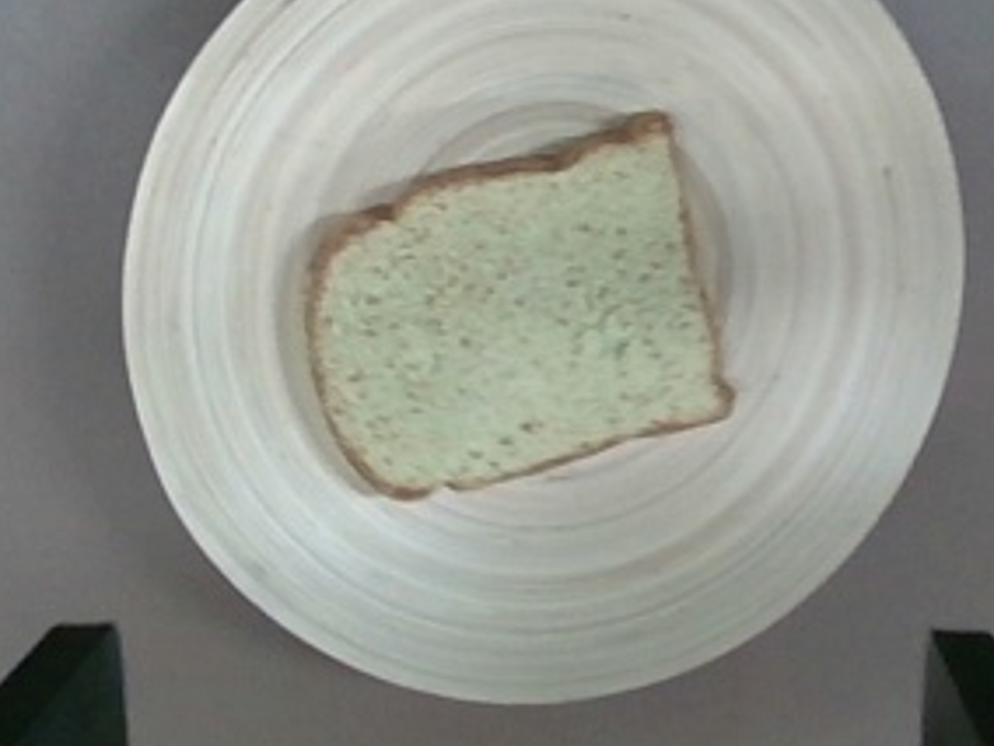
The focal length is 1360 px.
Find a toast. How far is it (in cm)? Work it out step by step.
Position in the image: (519, 309)
Opposite edges: (314, 372), (694, 262)
Span in the image = √((694 - 314)² + (372 - 262)²) = 396 px
True span ≈ 14.3 cm
Depth = focal length × true span / span in the image = 1360 × 14.3 / 396 = 49.1 cm
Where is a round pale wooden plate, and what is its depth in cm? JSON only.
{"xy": [831, 75], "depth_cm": 50.5}
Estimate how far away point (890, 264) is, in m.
0.525
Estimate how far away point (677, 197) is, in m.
0.498
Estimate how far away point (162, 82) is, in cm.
46.8
